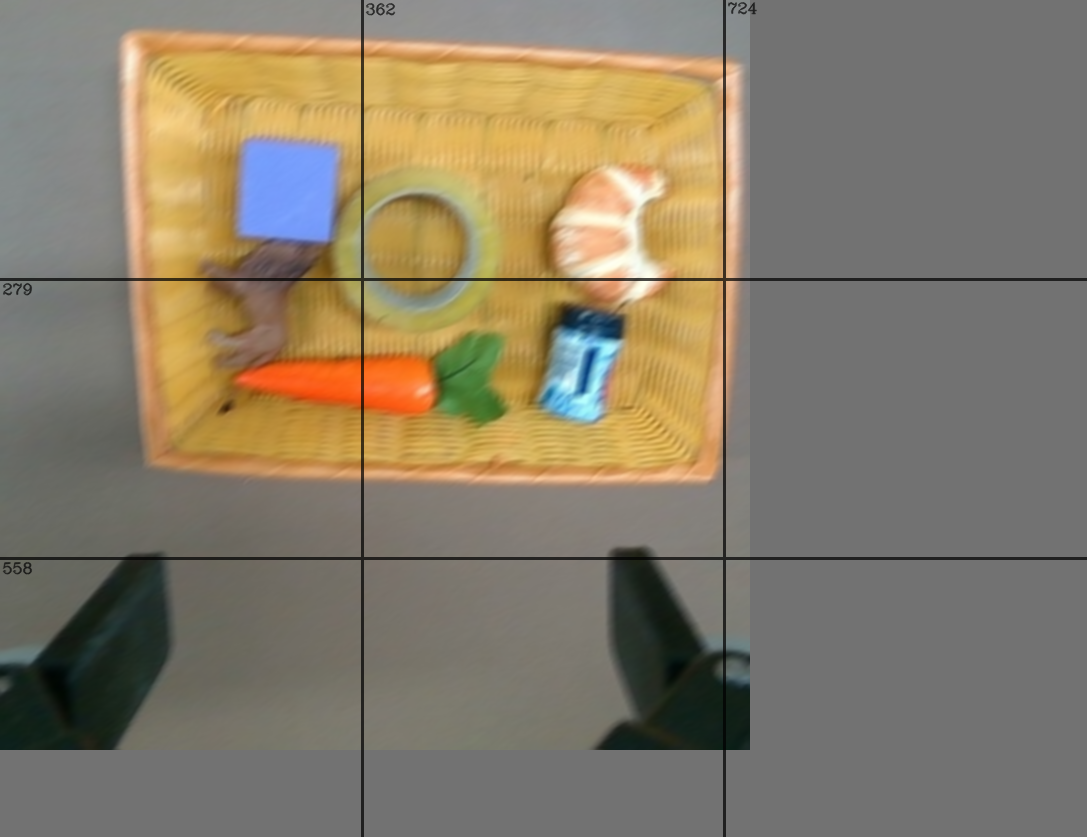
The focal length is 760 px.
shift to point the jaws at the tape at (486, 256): right: 4 centimetres, then up: 4 centimetres
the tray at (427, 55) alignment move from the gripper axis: right: 1 centimetre, then up: 17 centimetres
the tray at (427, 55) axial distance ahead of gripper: 33 centimetres
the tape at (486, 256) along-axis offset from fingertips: 35 centimetres
